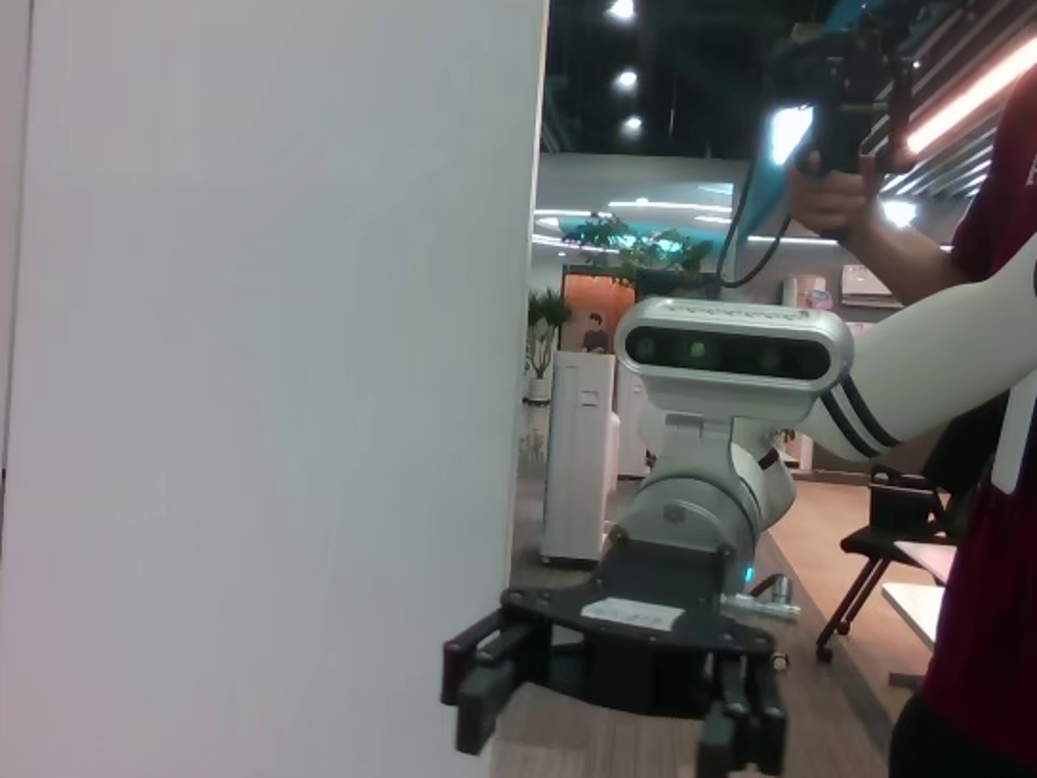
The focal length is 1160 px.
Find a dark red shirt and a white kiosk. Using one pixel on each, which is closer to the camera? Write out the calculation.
Dark red shirt: pixel (1030, 515), depth ≈ 83.8 cm
White kiosk: pixel (576, 458), depth ≈ 421.7 cm
Comparison: 83.8 < 421.7
Answer: dark red shirt
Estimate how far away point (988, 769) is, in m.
0.864
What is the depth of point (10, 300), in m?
0.865
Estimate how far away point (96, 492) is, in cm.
86.5
